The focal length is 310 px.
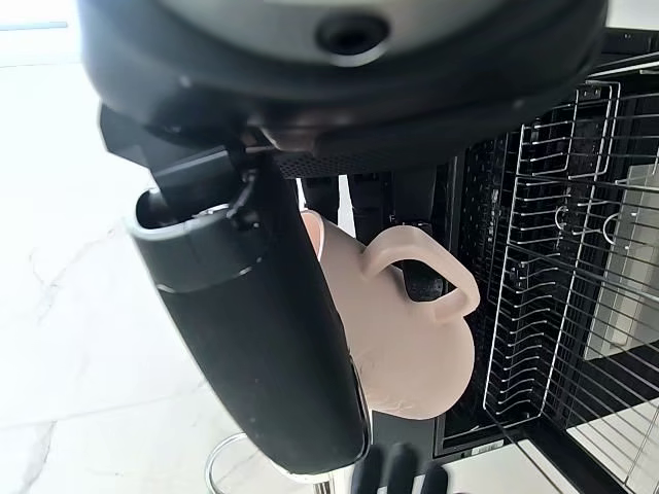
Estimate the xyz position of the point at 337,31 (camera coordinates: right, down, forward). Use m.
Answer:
(0.001, -0.030, 0.041)

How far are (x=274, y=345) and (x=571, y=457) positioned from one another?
57.8 cm

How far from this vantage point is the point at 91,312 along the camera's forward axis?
535 mm

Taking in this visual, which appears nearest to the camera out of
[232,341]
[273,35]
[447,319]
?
[273,35]

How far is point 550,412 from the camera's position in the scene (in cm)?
48.8

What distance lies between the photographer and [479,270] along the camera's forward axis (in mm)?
411

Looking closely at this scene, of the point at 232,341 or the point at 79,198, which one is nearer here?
the point at 232,341

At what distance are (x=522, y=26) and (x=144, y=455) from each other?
2.644ft

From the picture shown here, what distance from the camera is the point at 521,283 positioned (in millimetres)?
429

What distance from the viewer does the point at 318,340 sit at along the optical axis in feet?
0.232

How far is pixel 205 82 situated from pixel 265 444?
8.1 cm

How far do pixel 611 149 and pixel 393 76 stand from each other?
18.92 inches

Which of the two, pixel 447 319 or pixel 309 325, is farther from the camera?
pixel 447 319

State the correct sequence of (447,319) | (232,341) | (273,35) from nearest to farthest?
(273,35) → (232,341) → (447,319)

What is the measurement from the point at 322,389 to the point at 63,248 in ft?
2.014

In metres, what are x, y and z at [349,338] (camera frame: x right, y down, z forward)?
(0.008, 0.030, 0.116)

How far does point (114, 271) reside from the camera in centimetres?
53.1

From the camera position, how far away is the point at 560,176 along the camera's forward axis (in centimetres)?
38.8

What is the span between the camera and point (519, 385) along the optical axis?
0.479 meters

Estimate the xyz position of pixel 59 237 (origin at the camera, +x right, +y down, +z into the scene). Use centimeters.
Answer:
(-43.7, -3.5, 50.4)

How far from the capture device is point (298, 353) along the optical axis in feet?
0.225

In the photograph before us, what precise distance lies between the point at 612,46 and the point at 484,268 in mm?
277

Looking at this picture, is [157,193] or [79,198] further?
[79,198]
